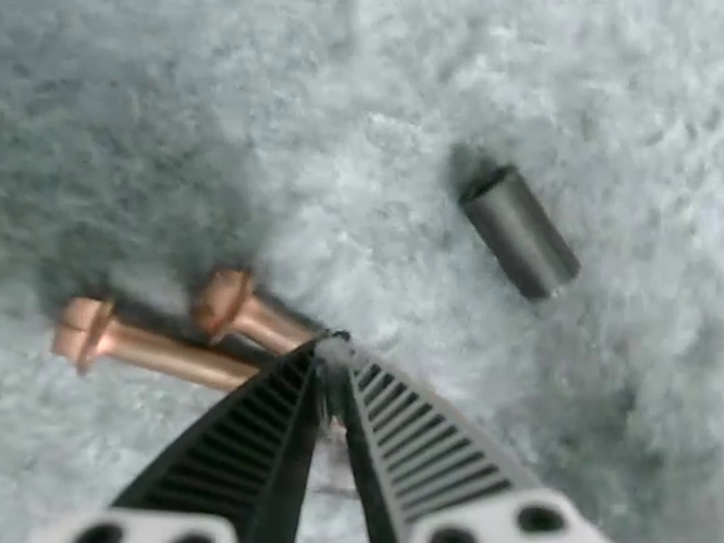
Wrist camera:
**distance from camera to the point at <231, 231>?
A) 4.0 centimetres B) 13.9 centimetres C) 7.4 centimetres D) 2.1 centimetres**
B

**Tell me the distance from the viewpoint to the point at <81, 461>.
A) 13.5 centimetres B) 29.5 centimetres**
A

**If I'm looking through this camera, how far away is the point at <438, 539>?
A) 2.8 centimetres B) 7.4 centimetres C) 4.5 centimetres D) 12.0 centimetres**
B

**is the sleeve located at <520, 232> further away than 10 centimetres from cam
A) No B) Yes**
B

